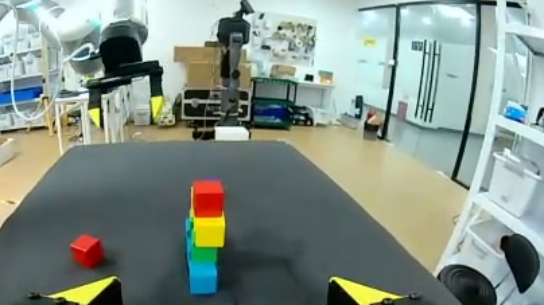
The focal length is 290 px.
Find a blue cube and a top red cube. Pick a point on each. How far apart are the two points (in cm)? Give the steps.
Blue cube: at (204, 273), depth ≈ 30.6 cm
Top red cube: at (206, 191), depth ≈ 29.7 cm
Gap across the image ≈ 9.3 cm
Depth gap = 30.6 - 29.7 = 0.9 cm
Distance = √(gap across the image² + depth gap²) = √(9.3² + 0.9²) = 9.3 cm
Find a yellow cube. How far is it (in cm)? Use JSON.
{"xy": [209, 229], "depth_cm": 29.4}
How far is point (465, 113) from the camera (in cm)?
257.9
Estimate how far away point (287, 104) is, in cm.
430.4
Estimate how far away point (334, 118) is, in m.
4.85
